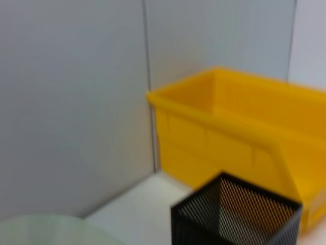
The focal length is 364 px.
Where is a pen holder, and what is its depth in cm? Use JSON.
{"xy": [236, 233], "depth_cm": 33.4}
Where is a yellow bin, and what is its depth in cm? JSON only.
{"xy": [230, 125], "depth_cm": 38.0}
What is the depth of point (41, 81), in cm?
35.6
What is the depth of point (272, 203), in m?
0.29
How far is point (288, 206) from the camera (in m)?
0.28
